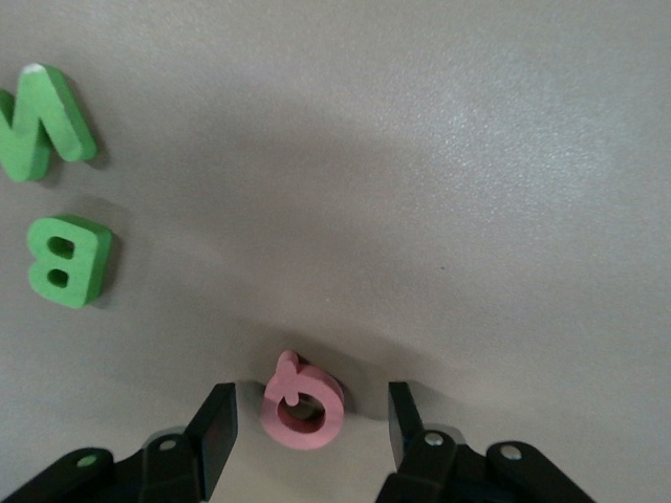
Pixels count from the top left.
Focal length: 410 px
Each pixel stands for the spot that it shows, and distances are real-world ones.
Prompt: distance the spot at pixel (x=207, y=88) and the spot at pixel (x=396, y=79)
Roughly is fine.
Response: 62 millimeters.

Prompt: What's the distance from my viewpoint to the spot at pixel (x=593, y=194)? Roughly is fine.
Response: 135 millimeters.

Prompt: Measure the spot at pixel (x=173, y=190) to the spot at pixel (x=420, y=356), straight line. Roughly is fine.
Response: 109 millimeters.

Prompt: What's the depth of the spot at pixel (x=173, y=190) in this frame? Roughly is fine.
Response: 142 millimeters.

Prompt: Where along the depth axis is the spot at pixel (x=207, y=88), counting from the camera? Roughly is fine.
Response: 133 millimeters.

